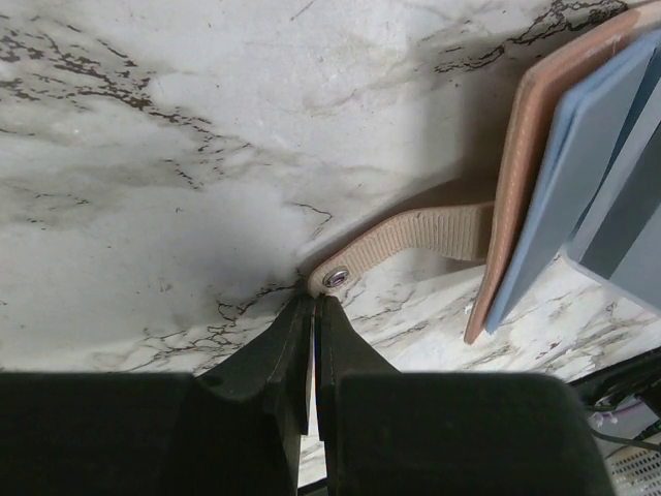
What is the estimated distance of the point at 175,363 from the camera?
0.486ft

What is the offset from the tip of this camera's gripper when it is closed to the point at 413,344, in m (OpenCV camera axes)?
(0.048, 0.028, 0.059)

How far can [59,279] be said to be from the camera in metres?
0.107

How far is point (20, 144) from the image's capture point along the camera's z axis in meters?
0.083

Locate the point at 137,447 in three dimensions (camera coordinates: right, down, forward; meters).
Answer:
(-0.017, 0.017, 0.035)

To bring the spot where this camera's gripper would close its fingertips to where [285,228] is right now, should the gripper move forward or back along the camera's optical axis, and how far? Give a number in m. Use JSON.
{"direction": "back", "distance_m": 0.025}

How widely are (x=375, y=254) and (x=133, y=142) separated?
0.084 metres

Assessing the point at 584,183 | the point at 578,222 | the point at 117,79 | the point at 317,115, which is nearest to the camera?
the point at 117,79

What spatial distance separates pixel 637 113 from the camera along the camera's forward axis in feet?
0.404

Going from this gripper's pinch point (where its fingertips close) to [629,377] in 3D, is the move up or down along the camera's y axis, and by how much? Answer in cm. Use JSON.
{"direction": "down", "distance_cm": 11.6}

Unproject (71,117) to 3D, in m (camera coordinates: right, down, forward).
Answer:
(-0.054, -0.028, 0.083)

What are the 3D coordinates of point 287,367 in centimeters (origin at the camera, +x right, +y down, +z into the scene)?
(-1.0, 2.5, 8.8)

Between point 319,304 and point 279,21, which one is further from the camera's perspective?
point 319,304

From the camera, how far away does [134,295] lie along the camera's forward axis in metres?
0.120

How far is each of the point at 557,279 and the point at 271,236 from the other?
17.1cm

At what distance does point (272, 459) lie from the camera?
81 mm

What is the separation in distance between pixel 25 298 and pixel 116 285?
22 millimetres

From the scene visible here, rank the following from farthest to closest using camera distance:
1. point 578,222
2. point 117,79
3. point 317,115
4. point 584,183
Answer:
1. point 578,222
2. point 584,183
3. point 317,115
4. point 117,79

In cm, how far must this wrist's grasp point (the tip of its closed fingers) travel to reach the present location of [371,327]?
4.2

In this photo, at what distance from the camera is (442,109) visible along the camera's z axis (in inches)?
4.56

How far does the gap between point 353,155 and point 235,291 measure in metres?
0.059

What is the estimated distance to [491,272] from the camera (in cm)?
12.8

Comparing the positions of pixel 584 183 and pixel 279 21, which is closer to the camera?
pixel 279 21

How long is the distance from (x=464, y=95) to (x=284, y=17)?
5.7 cm

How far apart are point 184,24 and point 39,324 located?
9.3 centimetres

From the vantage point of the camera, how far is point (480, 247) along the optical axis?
147mm

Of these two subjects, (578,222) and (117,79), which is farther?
(578,222)
